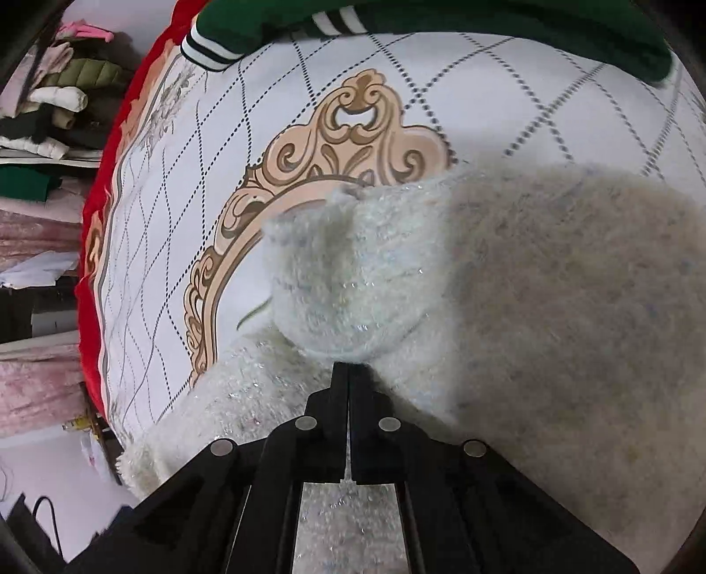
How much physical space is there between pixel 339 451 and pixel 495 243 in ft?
0.294

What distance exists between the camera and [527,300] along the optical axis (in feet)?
0.282

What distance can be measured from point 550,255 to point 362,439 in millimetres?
92

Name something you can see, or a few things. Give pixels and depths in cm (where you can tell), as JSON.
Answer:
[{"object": "sheet", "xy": [185, 198]}, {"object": "white sweater", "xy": [335, 274], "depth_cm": 11.6}]

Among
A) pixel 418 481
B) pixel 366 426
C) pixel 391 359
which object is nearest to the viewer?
pixel 418 481

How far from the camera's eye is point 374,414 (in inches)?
3.38

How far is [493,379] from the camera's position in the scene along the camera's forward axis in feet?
0.299

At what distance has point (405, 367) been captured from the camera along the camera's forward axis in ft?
0.359

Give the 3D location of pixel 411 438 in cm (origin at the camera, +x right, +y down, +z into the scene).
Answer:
(1.9, 4.1, 7.3)

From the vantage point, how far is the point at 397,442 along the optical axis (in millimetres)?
72

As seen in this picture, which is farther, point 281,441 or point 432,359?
point 432,359

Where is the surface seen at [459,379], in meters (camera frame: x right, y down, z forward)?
(0.043, 0.031, 0.098)

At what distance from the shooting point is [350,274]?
115mm

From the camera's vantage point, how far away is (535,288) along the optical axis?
85 mm

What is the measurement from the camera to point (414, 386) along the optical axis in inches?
4.22

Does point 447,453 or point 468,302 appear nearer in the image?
point 447,453

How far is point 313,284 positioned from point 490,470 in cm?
9.8

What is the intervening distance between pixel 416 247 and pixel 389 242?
0.012 meters
